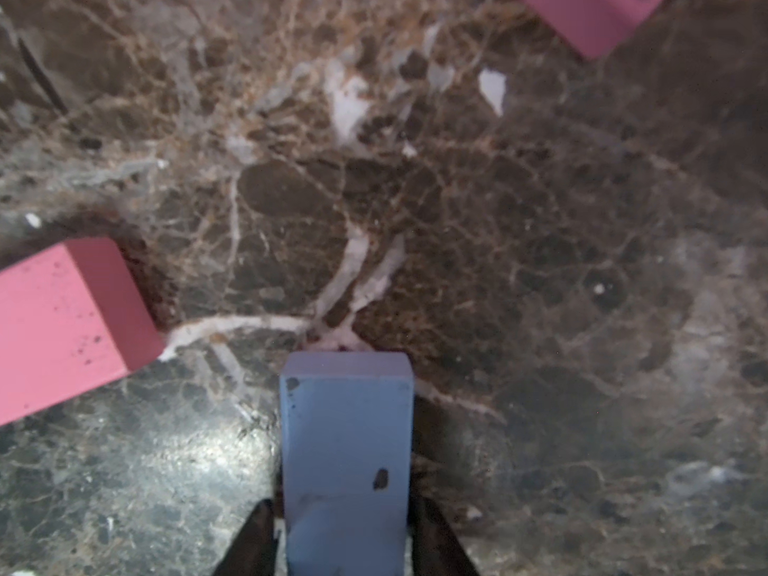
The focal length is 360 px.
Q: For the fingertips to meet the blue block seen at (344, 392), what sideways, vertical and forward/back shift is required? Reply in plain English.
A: About 0 millimeters right, 40 millimeters up and 2 millimeters back.
